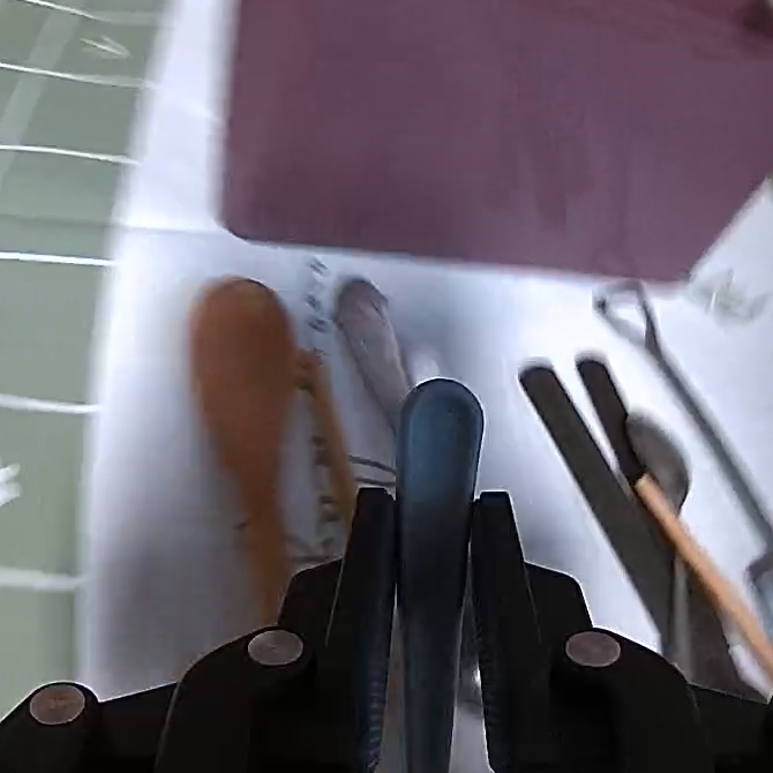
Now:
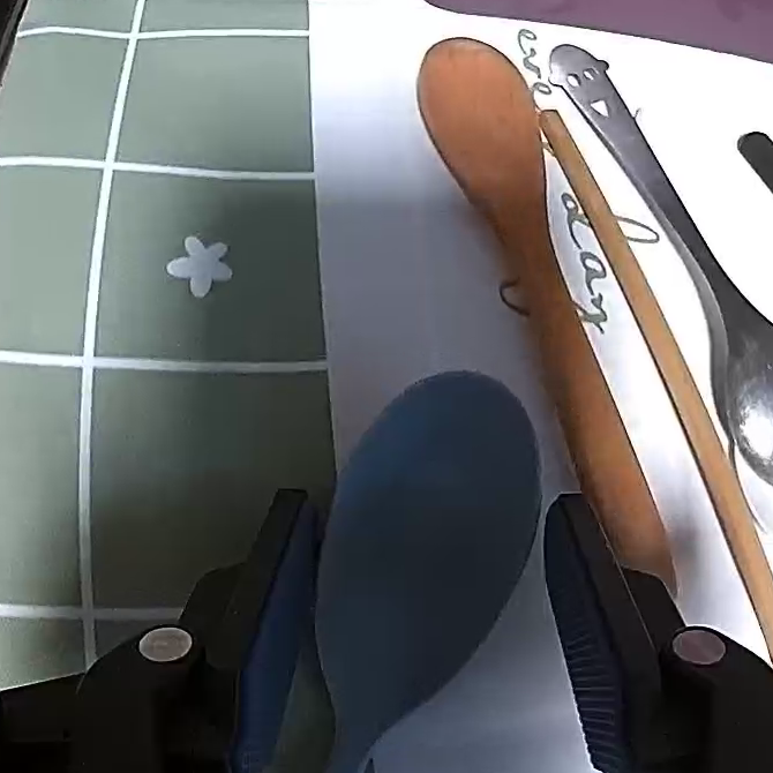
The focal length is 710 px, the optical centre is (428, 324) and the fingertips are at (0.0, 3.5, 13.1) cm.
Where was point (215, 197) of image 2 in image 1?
[12, 422]
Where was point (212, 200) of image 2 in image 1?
[10, 424]
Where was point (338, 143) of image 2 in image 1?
[121, 377]
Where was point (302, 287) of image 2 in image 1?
[72, 512]
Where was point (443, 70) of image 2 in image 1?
[211, 318]
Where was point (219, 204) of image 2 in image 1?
[15, 429]
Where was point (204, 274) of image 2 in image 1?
out of view
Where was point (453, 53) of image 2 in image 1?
[224, 299]
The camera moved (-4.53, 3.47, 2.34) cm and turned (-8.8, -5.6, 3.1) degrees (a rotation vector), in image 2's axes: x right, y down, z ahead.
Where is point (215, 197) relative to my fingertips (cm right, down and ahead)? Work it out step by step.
Match in image 1: (12, 422)
Lens distortion: too large to triangulate
Depth ≈ 15.3 cm
Right of the camera ≈ -4.8 cm
Down from the camera ≈ -2.9 cm
From the fingertips = (right, down, depth) − fingertips = (-4.8, -2.9, 15.3) − (0.0, 3.5, 13.1) = (-4.8, -6.4, 2.2) cm
Between the fingers? no
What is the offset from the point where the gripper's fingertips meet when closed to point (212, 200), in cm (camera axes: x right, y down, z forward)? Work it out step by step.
Match in image 1: (10, 424)
Lens distortion: too large to triangulate
Depth ≈ 15.2 cm
Right of the camera ≈ -4.8 cm
Down from the camera ≈ -2.8 cm
From the fingertips = (right, down, depth) − fingertips = (-4.8, -2.8, 15.2) − (0.0, 3.5, 13.1) = (-4.8, -6.3, 2.1) cm
Between the fingers? no
